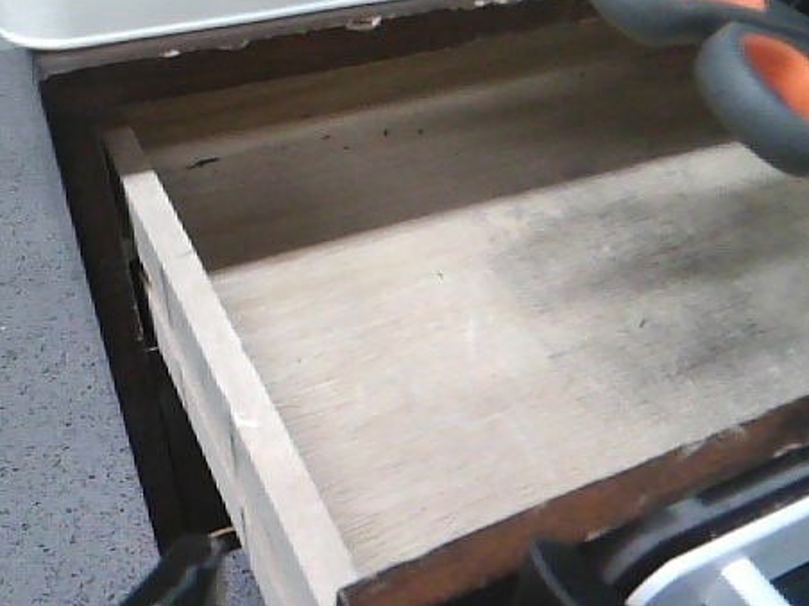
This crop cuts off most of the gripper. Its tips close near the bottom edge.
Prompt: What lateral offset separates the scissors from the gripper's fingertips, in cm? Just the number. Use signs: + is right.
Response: 10.2

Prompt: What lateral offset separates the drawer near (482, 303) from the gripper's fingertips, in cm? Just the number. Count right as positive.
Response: 3.9

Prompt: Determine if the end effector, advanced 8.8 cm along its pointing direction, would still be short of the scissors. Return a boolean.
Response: true

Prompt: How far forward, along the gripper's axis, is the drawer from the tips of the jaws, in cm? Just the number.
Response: 18.0

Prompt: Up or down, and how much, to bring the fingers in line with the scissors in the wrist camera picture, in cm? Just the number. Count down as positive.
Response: -5.8

